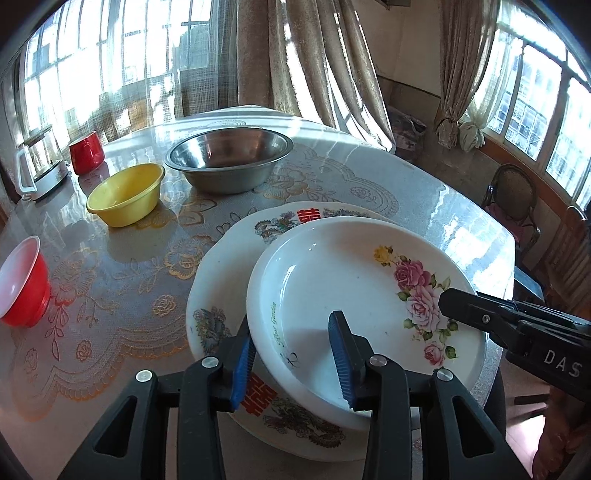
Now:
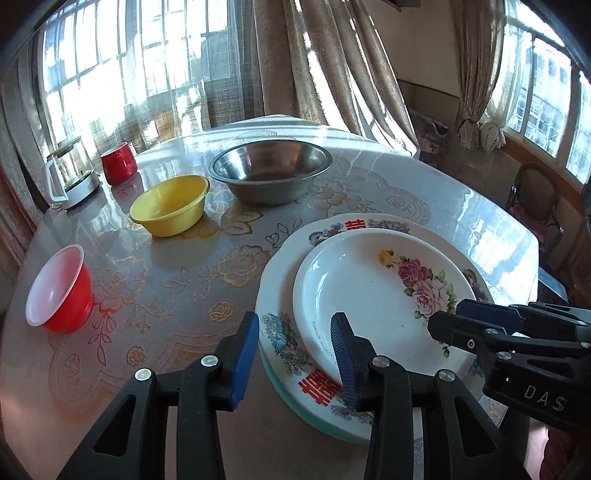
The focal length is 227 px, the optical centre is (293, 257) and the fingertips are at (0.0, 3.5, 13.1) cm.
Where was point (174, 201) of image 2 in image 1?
[130, 190]
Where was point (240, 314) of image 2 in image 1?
[182, 308]
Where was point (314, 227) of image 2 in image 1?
[262, 215]
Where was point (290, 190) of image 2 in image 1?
[247, 178]
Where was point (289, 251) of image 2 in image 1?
[232, 241]
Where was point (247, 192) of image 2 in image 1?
[202, 181]
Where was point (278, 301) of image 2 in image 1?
[214, 295]
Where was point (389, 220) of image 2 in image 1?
[347, 209]
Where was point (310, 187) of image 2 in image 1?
[269, 176]
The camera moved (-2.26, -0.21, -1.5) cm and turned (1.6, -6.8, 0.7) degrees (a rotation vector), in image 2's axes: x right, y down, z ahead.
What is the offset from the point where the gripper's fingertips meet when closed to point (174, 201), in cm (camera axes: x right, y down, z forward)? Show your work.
In image 1: (130, 190)
Lens distortion: too large to triangulate
Depth ~ 29.6 cm
Right of the camera ~ -17.6 cm
Down from the camera ~ -8.3 cm
Offset = (right, down, depth) - fingertips = (-17.6, -8.3, 29.6) - (0.0, 3.5, 13.1) = (-17.6, -11.8, 16.5) cm
Between the fingers? no
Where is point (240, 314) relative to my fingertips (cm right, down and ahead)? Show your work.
In image 1: (182, 308)
Lens distortion: too large to triangulate
Depth ~ 18.4 cm
Right of the camera ~ -4.5 cm
Down from the camera ~ 4.8 cm
Offset = (right, down, depth) - fingertips = (-4.5, 4.8, 18.4) - (0.0, 3.5, 13.1) = (-4.5, 1.3, 5.3) cm
Between the fingers? no
